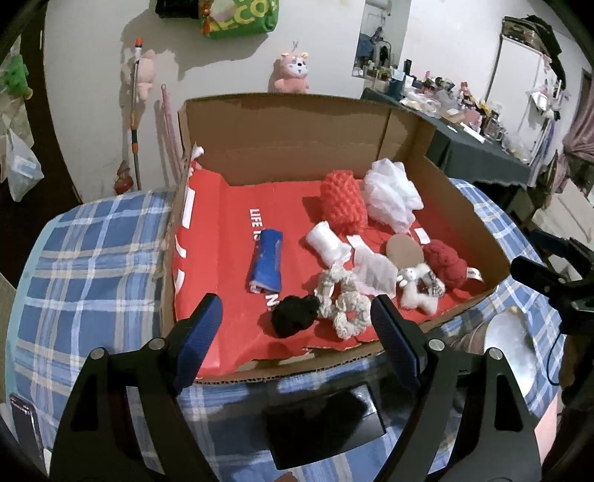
(1) How far does the camera sit from the black scrunchie, in centimetres?
Solution: 17.1 cm
(2) Please tell me how long the orange knit at (343, 202) is. (in centimetres)
Solution: 7.9 cm
(3) With the gripper opened to 9 cm, will the black scrunchie fit between the fingers? Yes or no?
Solution: yes
(4) Which one's further back, the open cardboard box or the dark red knit at (446, 263)?
Solution: the open cardboard box
(5) How much distance separates the camera from the orange knit at (343, 202), in centimetres?
Solution: 25.3 cm
(6) Depth of the blue roll from the viewer, in centimetres?
Solution: 22.0 cm
